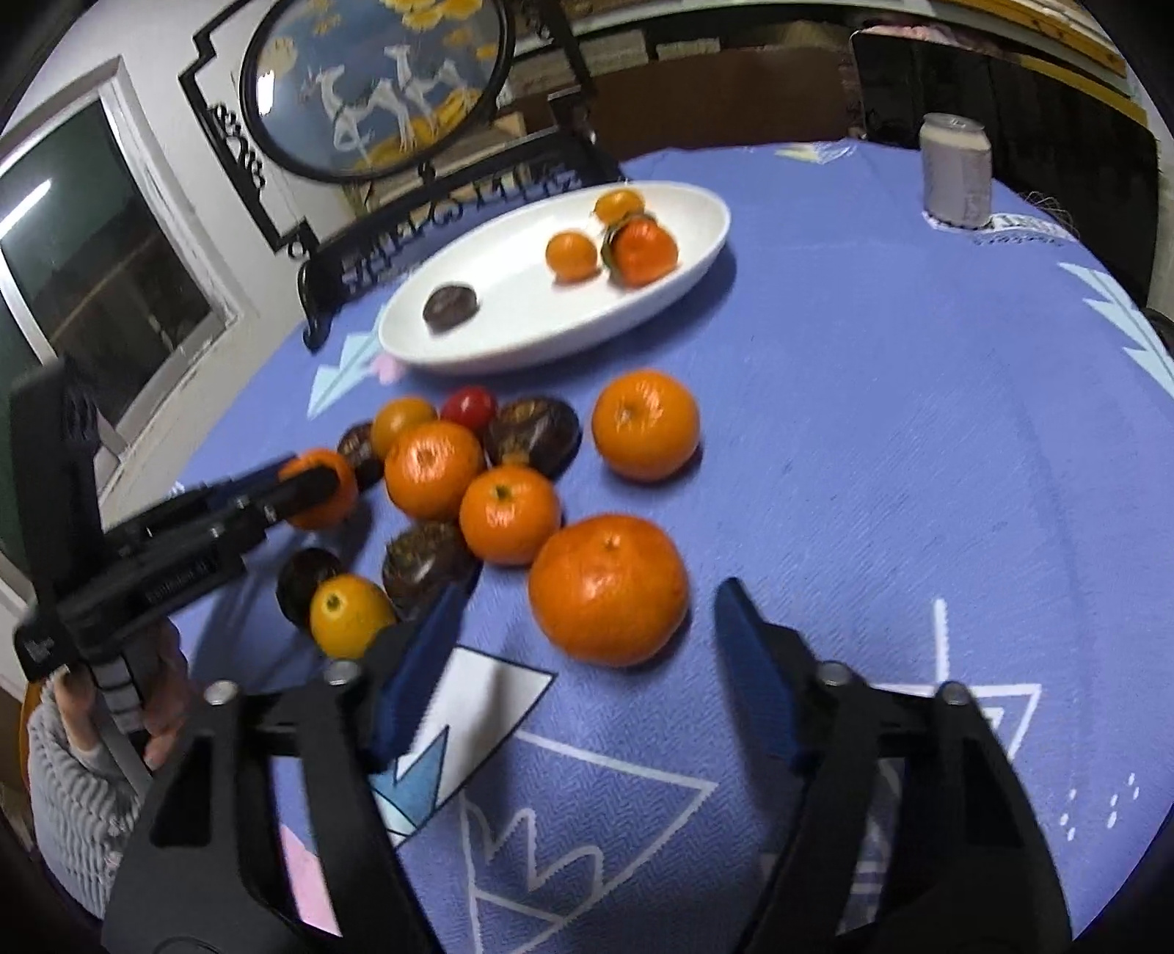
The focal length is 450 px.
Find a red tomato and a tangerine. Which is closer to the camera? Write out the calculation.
Red tomato: pixel (470, 409), depth ≈ 20.4 cm
Tangerine: pixel (609, 581), depth ≈ 11.2 cm
Depths: 11.2 < 20.4
Closer to the camera: tangerine
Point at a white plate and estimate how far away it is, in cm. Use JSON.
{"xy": [532, 319], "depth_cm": 27.7}
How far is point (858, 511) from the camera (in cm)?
13.7
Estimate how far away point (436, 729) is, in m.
0.133
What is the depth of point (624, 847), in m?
0.093
